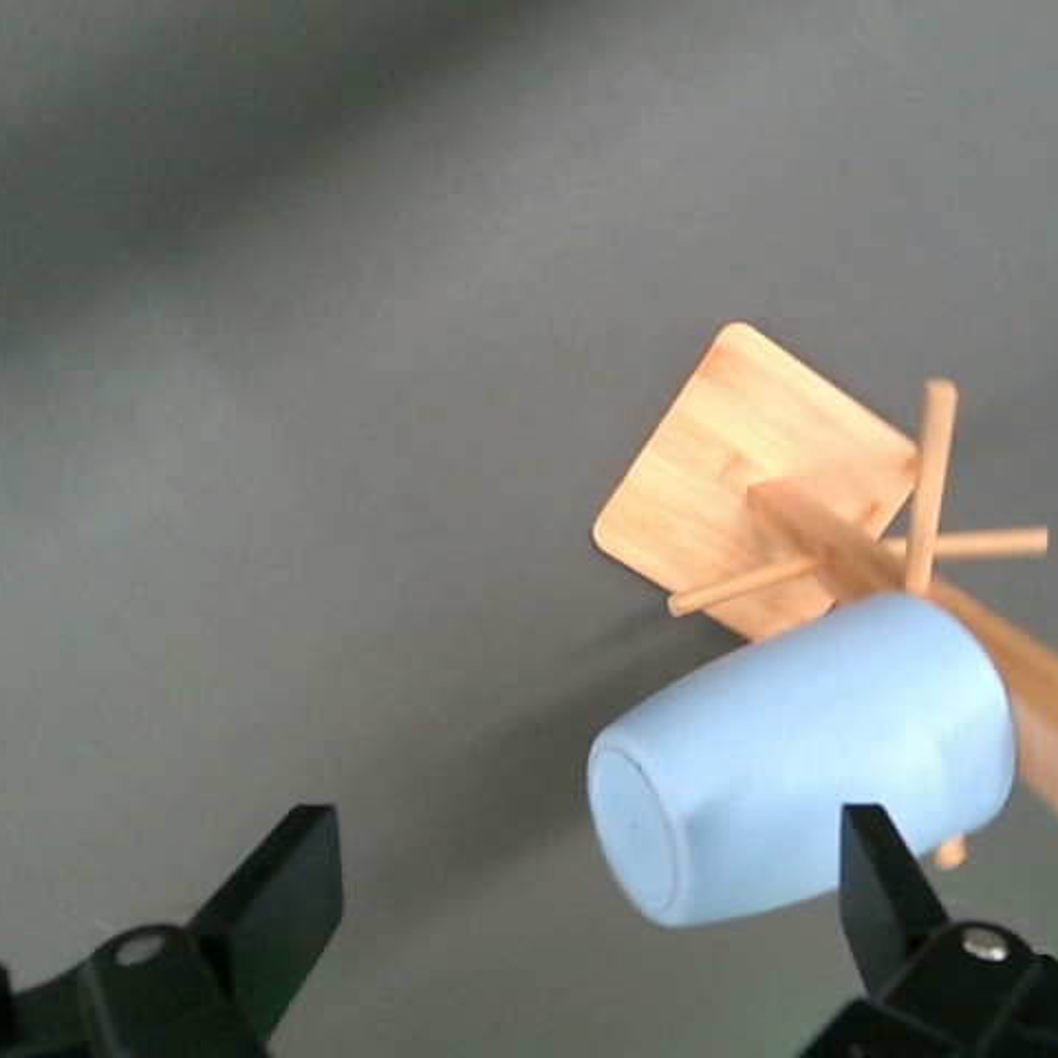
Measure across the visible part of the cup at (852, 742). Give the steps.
Actual size: about 12.0 cm
Endpoints: (600, 847), (999, 681)
Apparent size = sqrt((999 - 600)^2 + (847 - 681)^2) = 432 px
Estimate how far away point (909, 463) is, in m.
0.519
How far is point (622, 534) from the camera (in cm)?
51.2
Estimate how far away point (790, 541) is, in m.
0.432
